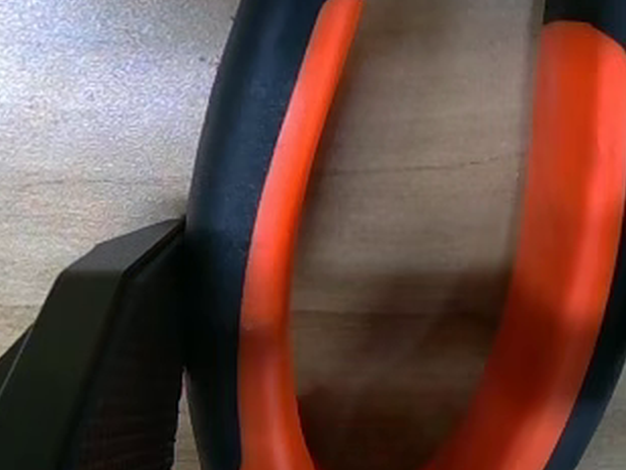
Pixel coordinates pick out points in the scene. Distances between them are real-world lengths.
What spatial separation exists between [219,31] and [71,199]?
3.0cm

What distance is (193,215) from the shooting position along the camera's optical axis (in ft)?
0.29

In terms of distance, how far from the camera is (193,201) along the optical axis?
90 mm

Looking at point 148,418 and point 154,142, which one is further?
point 154,142

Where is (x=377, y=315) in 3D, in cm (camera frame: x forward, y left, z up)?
(11.0, -0.9, -1.1)

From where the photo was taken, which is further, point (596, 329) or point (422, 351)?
point (422, 351)

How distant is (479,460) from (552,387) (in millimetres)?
13

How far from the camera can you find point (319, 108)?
87 millimetres

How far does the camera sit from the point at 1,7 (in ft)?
0.33

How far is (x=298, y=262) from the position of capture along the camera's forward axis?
0.11m

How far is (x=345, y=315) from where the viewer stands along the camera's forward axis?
0.11 meters

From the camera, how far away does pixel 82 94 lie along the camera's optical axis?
0.343 feet

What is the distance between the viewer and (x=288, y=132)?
0.09 meters

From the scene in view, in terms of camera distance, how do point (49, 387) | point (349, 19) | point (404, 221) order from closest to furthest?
1. point (49, 387)
2. point (349, 19)
3. point (404, 221)

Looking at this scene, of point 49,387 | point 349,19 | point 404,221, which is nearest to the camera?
point 49,387

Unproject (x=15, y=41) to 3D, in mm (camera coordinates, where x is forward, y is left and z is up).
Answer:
(102, 39, 25)

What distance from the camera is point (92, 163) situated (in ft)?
0.35

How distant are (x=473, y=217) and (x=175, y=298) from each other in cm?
4.2

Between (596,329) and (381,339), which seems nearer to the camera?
(596,329)

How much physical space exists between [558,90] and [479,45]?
0.054 feet

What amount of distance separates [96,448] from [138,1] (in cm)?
6.0

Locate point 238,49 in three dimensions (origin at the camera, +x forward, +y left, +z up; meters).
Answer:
(0.087, 0.008, 0.020)

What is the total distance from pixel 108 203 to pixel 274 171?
3.2 cm
